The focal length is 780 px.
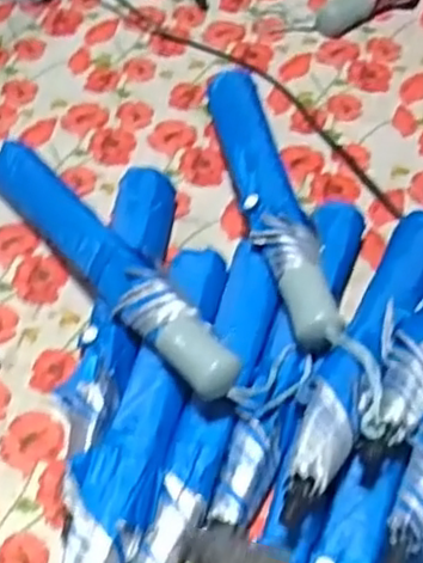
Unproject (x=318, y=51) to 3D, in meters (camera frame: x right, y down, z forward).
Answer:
(0.125, -0.268, 0.906)

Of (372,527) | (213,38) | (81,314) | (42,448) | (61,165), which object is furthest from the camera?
(213,38)

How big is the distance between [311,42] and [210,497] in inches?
22.50

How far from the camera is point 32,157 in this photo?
735 millimetres

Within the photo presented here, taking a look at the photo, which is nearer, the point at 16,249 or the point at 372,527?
the point at 372,527

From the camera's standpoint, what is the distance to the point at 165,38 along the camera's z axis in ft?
3.002

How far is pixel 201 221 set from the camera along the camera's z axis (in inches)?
29.81

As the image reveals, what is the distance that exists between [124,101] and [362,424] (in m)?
0.470

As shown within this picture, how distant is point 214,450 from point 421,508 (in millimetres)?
154

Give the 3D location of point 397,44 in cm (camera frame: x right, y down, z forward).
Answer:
(21.7, -27.7, 91.4)

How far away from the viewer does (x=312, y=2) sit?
3.146 feet

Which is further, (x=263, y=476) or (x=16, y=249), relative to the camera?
(x=16, y=249)

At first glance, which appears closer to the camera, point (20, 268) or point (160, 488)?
point (160, 488)

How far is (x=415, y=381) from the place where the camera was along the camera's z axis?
564 mm

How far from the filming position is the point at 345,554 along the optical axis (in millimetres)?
543

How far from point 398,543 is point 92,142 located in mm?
506

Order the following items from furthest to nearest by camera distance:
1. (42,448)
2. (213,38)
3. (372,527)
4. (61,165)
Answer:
(213,38) → (61,165) → (42,448) → (372,527)

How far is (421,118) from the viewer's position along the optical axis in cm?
84.2

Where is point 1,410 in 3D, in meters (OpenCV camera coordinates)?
(-0.172, 0.106, 0.632)

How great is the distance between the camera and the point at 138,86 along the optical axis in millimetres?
869

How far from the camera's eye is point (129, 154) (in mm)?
804

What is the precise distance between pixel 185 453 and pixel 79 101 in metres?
0.446

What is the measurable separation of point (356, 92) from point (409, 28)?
5.43 inches
